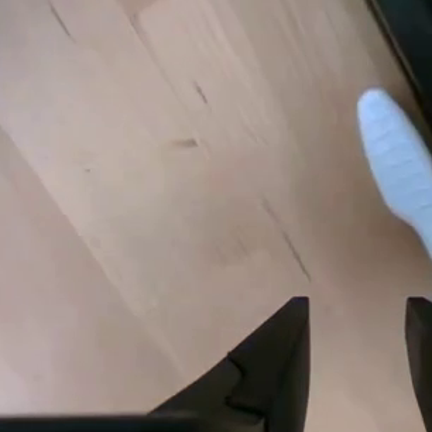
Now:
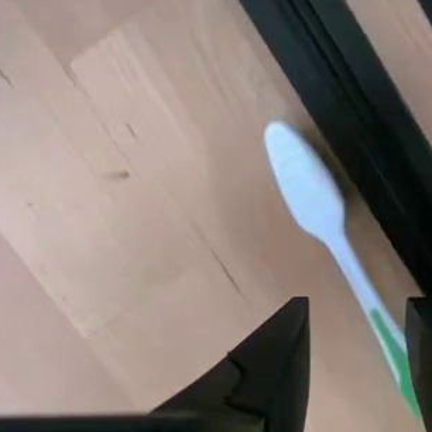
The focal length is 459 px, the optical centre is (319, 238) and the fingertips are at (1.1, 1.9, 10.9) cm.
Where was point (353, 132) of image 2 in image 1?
out of view
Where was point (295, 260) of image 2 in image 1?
[377, 245]
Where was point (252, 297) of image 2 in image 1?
[320, 284]
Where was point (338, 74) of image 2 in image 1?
out of view
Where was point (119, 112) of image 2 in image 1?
[189, 72]
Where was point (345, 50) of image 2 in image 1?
out of view
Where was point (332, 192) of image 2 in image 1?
[431, 173]
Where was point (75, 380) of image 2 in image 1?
[126, 362]
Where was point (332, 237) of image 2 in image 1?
[425, 222]
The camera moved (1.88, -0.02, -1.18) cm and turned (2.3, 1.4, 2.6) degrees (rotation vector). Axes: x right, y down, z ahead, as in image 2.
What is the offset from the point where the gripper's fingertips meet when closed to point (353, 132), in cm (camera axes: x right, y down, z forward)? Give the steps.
Match in image 1: out of view, so can't triangulate
Depth by eye ~ 11.5 cm
Right of the camera = (x - centre x) * depth / focal length = (353 - 319) * 11.5 / 459 = 0.9 cm
Down from the camera = (y - centre y) * depth / focal length = (132 - 238) * 11.5 / 459 = -2.7 cm
Offset = (right, down, depth) - fingertips = (0.9, -2.7, 11.5) - (1.1, 1.9, 10.9) = (-0.2, -4.6, 0.6) cm
Between the fingers? no
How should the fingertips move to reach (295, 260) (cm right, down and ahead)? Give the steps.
Match in image 1: (377, 245)
Lens distortion: small
Without the rotation = (377, 245) rotated by (-2.3, -1.4, -2.6) degrees = (366, 261)
Disparity in x = 366 - 295 = 71 px
Pixels from centre = 366 - 319 = 47 px
Depth = (focal length * move right - pixels from centre * move ahead) / disparity = (459 * 1.88 - 47 * (-1.18)) / 71 = (862.92 - (-55.46)) / 71 = 918.38 / 71 = 12.9 cm
Right of the camera = (x - centre x) * depth / focal length = (295 - 319) * 12.9 / 459 = -0.7 cm
Down from the camera = (y - centre y) * depth / focal length = (260 - 238) * 12.9 / 459 = 0.6 cm
Offset = (right, down, depth) - fingertips = (-0.7, 0.6, 12.9) - (1.1, 1.9, 10.9) = (-1.8, -1.3, 2.0) cm
Between the fingers? no
